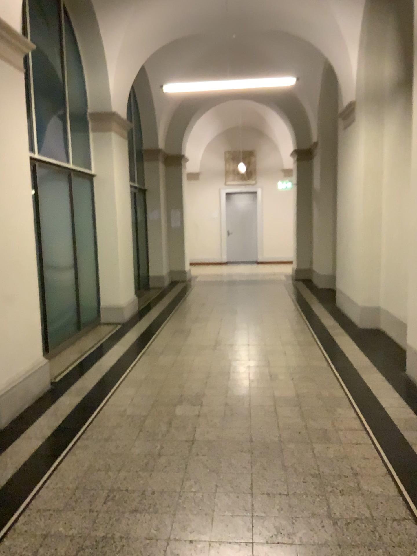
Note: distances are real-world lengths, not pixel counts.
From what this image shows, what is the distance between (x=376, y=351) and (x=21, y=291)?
3.54 meters

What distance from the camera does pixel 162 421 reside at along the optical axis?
138 inches

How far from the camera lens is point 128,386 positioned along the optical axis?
4.25 m

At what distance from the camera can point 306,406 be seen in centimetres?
373

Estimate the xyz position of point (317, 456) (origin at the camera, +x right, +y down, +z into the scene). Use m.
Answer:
(0.69, 1.17, 2.95)

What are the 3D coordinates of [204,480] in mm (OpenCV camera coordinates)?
(-20, 1214, 2713)

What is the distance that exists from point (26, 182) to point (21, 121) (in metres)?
0.49

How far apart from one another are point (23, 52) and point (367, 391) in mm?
3958

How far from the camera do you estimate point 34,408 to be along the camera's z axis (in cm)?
380

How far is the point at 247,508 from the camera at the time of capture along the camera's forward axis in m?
2.44

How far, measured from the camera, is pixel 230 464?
2.87 meters

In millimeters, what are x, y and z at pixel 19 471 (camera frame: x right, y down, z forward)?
(-1145, 1214, 2832)

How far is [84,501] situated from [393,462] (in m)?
1.84

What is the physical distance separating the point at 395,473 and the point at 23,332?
295 centimetres

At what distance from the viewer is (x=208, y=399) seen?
12.8 ft

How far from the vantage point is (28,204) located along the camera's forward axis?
3.86 m

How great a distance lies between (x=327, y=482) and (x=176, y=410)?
141 centimetres

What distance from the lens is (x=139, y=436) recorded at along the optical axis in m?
3.27
